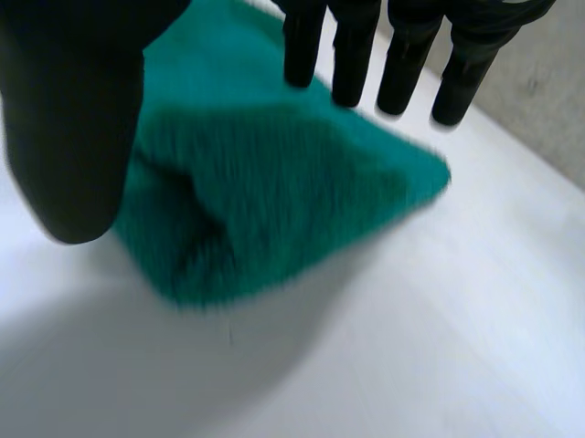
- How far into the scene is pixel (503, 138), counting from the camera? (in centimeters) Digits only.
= 54.9
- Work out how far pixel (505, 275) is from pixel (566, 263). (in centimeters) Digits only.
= 11.3
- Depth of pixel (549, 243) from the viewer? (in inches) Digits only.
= 12.7
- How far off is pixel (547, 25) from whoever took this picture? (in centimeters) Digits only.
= 53.5
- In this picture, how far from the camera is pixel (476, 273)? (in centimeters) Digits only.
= 22.6
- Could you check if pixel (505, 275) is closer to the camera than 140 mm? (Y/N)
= N
